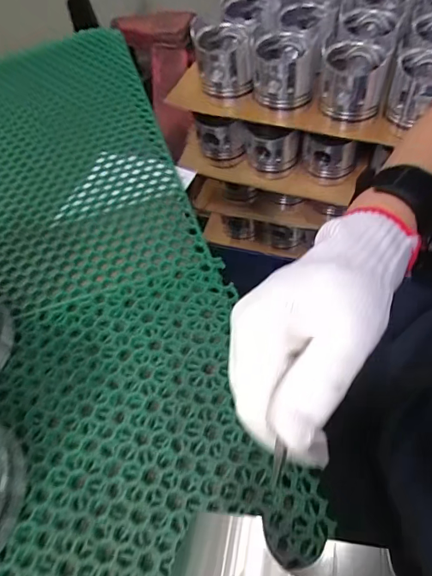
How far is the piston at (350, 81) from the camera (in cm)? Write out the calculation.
Edge pixels: (353, 39), (353, 122)
True span ≈ 13.2 cm
Span in the image = 122 − 39 = 83 px
Focal length ≈ 400 px
Depth = focal length × true span ÷ span in the image = 400 × 13.2 ÷ 83 = 63.6 cm
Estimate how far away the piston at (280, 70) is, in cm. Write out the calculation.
Edge pixels: (283, 31), (283, 110)
True span ≈ 13.2 cm
Span in the image = 110 − 31 = 79 px
Depth = focal length × true span ÷ span in the image = 400 × 13.2 ÷ 79 = 66.8 cm
